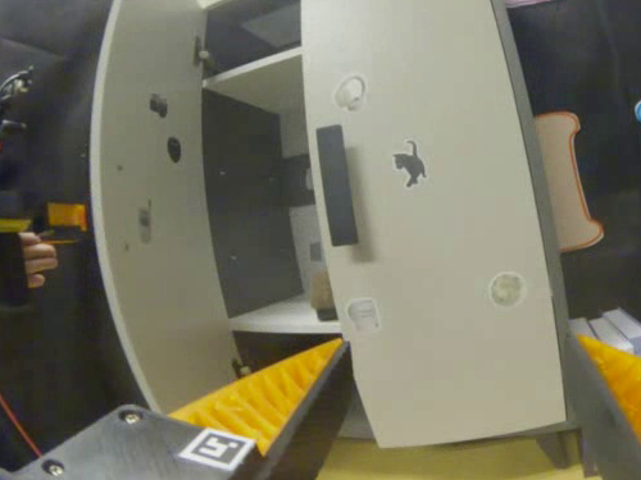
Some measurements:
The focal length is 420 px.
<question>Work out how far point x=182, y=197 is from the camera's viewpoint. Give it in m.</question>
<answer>0.593</answer>
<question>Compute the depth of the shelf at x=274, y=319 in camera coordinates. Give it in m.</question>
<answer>0.631</answer>
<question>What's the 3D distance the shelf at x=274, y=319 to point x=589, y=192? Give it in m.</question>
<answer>0.642</answer>
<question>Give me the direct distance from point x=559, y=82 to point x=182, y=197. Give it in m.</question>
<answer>0.735</answer>
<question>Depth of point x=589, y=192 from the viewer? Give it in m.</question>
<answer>0.670</answer>
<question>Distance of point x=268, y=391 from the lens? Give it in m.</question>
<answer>0.124</answer>
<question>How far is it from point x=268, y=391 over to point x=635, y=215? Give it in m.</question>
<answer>0.817</answer>
